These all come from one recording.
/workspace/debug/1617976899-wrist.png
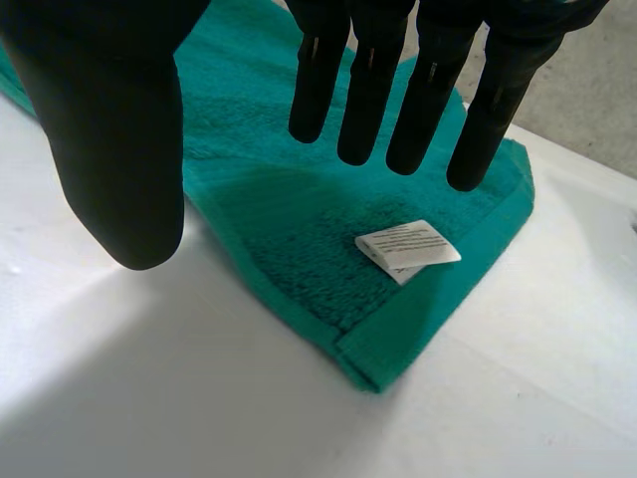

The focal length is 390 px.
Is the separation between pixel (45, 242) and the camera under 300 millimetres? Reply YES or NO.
YES
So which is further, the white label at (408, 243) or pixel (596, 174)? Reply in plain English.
Between the white label at (408, 243) and pixel (596, 174), the greater distance from the camera belongs to pixel (596, 174).
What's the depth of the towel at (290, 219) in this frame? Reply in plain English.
The towel at (290, 219) sits 170 millimetres from the camera.
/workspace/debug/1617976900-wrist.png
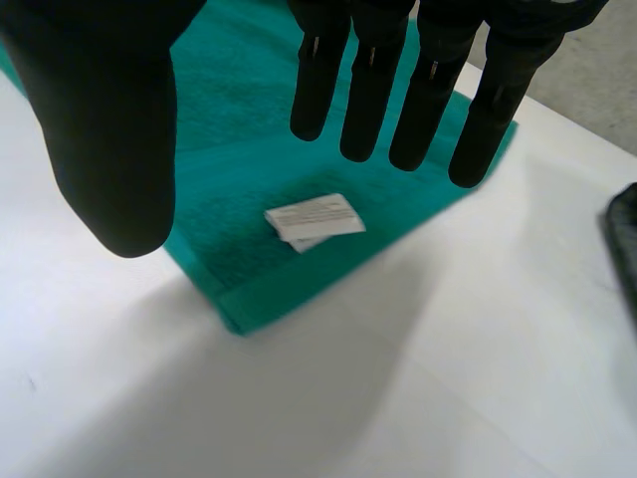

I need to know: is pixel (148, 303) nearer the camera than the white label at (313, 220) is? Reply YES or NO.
YES
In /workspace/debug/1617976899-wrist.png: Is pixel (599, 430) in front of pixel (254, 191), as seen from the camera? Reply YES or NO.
YES
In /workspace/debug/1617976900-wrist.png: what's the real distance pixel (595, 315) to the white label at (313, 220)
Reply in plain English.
Measured point to point, pixel (595, 315) and the white label at (313, 220) are 177 millimetres apart.
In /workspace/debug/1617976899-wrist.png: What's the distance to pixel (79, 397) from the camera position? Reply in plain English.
Pixel (79, 397) appears at a camera distance of 91 millimetres.
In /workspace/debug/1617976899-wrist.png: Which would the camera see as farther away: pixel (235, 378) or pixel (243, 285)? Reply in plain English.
Comparing pixel (235, 378) with pixel (243, 285), the object at greater depth is pixel (243, 285).
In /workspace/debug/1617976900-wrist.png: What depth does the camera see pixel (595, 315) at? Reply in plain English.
From where the picture was taken, pixel (595, 315) is about 230 millimetres away.
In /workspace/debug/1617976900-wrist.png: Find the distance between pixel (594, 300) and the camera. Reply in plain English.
From where the picture was taken, pixel (594, 300) is about 239 millimetres away.
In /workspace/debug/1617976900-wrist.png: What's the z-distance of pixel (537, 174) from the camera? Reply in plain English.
Pixel (537, 174) lies at roughly 344 millimetres from the camera.
